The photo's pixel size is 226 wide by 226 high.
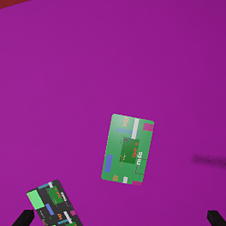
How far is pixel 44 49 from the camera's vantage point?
29.2 cm

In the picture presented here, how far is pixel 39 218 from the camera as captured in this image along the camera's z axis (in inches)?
11.71

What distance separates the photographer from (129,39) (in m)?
0.288

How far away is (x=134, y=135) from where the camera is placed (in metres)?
0.289

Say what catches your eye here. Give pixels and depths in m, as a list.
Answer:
- card (127, 149): 0.290 m

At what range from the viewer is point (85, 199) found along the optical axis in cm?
29.4

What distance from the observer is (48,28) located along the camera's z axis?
11.46 inches

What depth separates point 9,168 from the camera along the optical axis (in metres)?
0.297

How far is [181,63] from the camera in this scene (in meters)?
0.286
